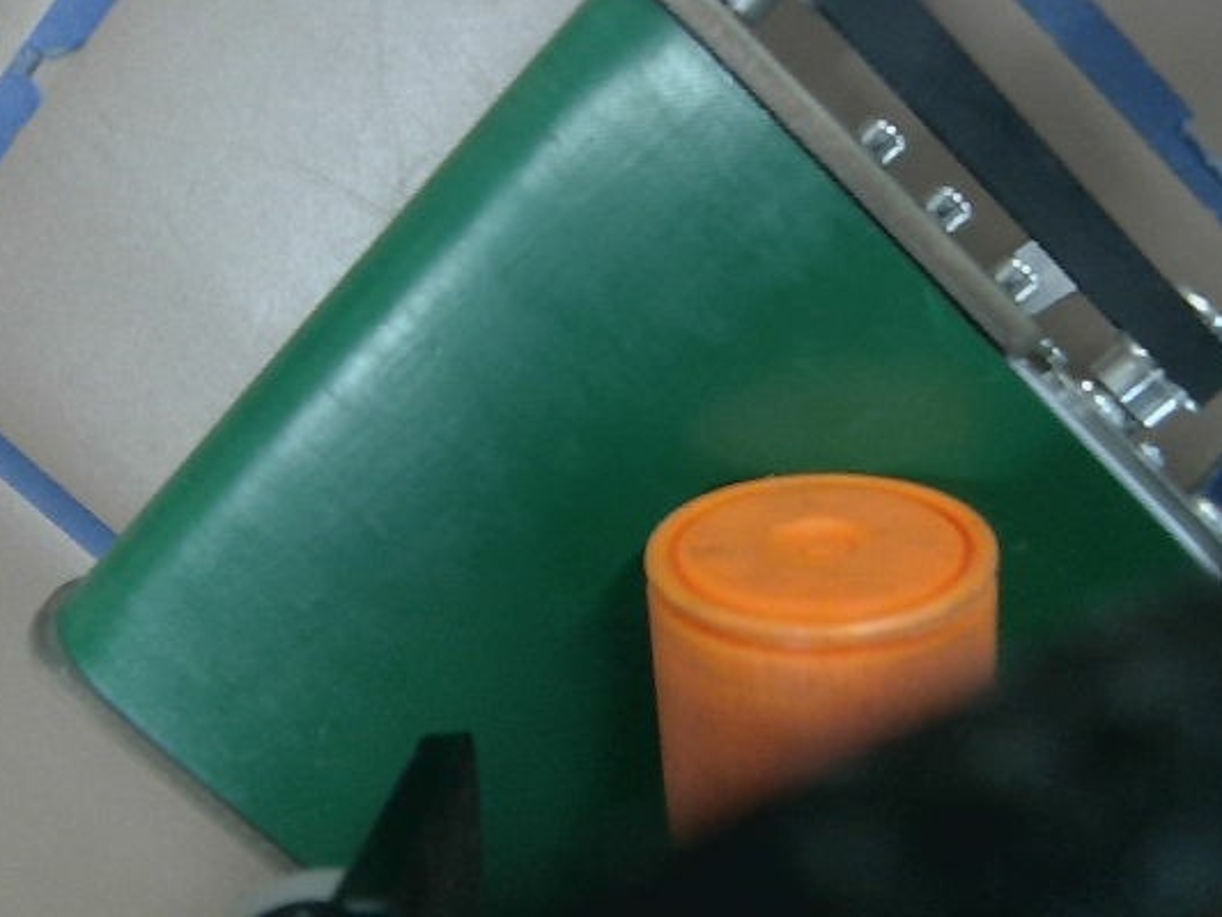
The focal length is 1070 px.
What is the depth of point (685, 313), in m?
0.15
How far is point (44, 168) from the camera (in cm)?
23.4
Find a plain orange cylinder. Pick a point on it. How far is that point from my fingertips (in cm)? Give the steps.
Where the fingertips would meet: at (789, 751), depth: about 16.0 cm
Plain orange cylinder: at (821, 600), depth: about 13.3 cm
Ahead = object depth - fingertip depth = 13.3 - 16.0 = -2.7 cm
Right of the fingertips: about 0.2 cm
Down from the fingertips: about -2.9 cm
Total distance = sqrt(ahead^2 + right^2 + down^2) = sqrt((-2.7)^2 + 0.2^2 + (-2.9)^2) = 4.0 cm
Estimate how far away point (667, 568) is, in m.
0.14
